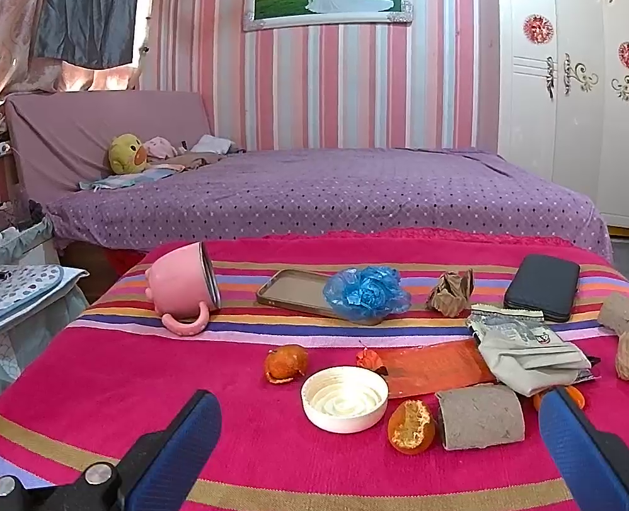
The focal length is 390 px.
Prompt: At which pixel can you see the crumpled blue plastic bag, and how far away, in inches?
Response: (x=367, y=292), 14.0 inches

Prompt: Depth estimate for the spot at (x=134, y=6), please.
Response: 69.3 inches.

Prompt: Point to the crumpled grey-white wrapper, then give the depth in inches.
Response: (x=527, y=350), 9.7 inches

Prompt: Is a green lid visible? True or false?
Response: False.

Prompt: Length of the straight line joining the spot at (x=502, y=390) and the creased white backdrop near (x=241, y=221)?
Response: Not in view.

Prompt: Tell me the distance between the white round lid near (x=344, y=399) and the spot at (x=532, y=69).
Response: 99.9 inches.

